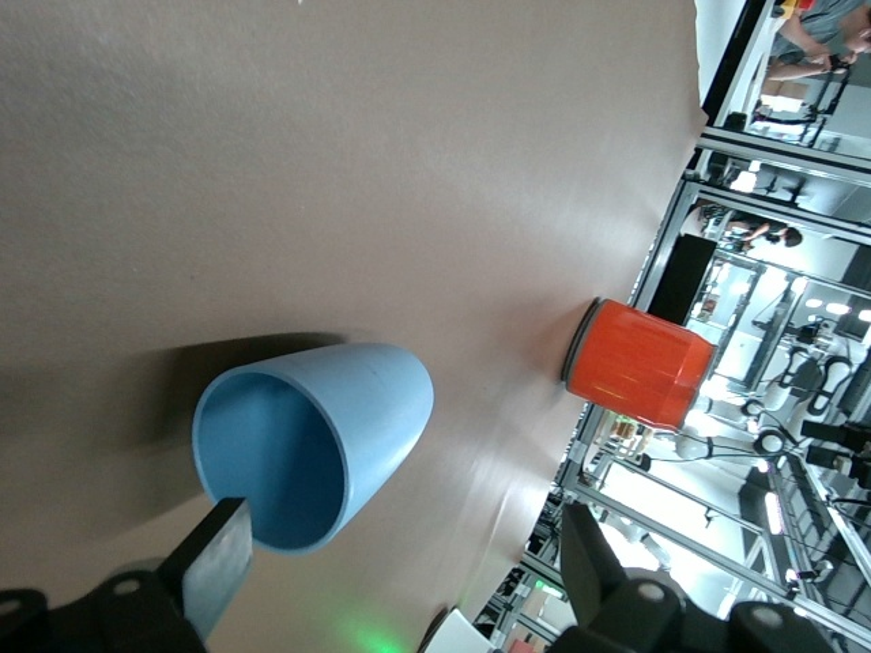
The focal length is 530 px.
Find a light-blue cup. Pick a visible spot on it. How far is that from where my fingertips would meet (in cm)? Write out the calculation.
Where the fingertips would meet: at (406, 531), depth ≈ 16.4 cm
Light-blue cup: at (301, 434), depth ≈ 26.0 cm
Forward = object depth - fingertip depth = 26.0 - 16.4 = 9.6 cm
Right of the fingertips ≈ -5.8 cm
Down from the fingertips ≈ -1.2 cm
Total distance = sqrt(forward^2 + right^2 + down^2) = sqrt(9.6^2 + (-5.8)^2 + (-1.2)^2) = 11.3 cm
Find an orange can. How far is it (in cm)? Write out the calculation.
Position in the image: (633, 363)
Opposite edges: (617, 413), (656, 317)
Apparent span = sqrt((656 - 617)^2 + (413 - 317)^2) = 104 px
Actual span ≈ 16.9 cm
Depth = focal length * actual span / apparent span = 530 * 16.9 / 104 = 86.1 cm
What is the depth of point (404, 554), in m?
0.539
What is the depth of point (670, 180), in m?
1.124
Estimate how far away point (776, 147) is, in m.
1.100
